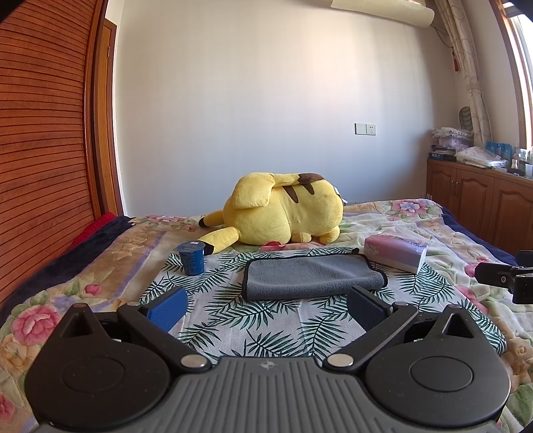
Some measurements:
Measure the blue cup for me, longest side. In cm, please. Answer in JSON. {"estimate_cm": 7.9}
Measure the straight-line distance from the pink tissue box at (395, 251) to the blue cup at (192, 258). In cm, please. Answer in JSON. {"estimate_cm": 46.8}
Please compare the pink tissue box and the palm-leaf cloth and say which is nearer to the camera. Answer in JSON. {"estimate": "palm-leaf cloth"}
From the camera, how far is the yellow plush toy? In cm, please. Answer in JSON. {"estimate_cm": 74.3}
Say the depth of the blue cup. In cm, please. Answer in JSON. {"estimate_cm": 53.4}
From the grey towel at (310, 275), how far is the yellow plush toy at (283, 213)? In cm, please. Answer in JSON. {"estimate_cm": 27.2}
